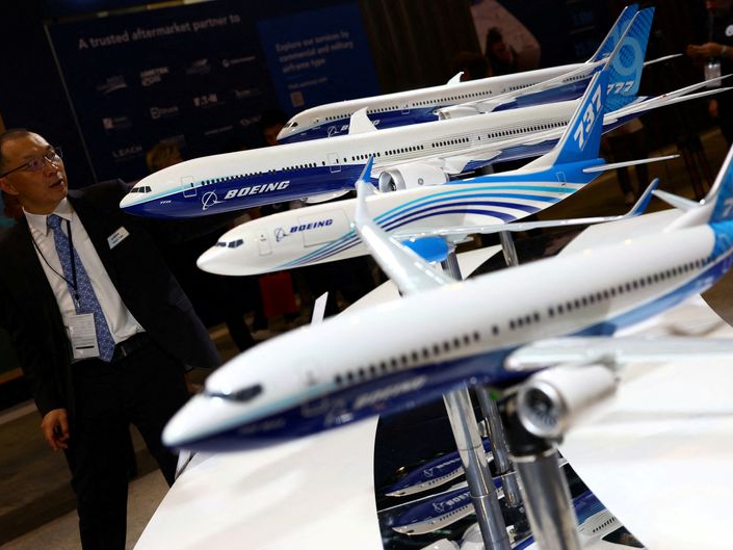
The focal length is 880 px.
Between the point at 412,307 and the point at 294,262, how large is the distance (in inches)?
52.6

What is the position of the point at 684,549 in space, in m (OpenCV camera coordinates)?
(1.20, 1.04, 3.30)

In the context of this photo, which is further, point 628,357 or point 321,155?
point 321,155

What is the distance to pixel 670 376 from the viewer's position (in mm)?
4734

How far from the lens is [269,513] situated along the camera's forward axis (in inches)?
184

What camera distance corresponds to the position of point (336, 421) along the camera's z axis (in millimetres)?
2429

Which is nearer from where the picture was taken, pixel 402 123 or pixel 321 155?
pixel 321 155

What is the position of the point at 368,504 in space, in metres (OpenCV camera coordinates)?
(0.01, 1.17, 4.46)

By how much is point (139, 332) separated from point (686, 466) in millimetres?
2883

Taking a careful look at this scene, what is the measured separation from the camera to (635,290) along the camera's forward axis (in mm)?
2679

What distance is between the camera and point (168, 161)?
699cm

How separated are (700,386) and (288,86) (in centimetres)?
776

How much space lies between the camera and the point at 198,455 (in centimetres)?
564

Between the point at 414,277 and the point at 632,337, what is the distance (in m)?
0.78

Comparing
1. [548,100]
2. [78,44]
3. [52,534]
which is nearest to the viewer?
[548,100]

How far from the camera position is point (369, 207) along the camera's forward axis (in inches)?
145

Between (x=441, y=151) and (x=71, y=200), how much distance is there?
80.3 inches

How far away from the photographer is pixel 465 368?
2460 millimetres

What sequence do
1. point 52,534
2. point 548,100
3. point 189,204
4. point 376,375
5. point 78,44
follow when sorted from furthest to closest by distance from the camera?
point 78,44, point 52,534, point 548,100, point 189,204, point 376,375

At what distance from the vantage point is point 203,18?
1077cm

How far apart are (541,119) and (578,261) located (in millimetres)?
2099

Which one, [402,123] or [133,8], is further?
[133,8]

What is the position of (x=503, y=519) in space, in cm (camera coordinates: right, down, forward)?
(67, 119, 426)
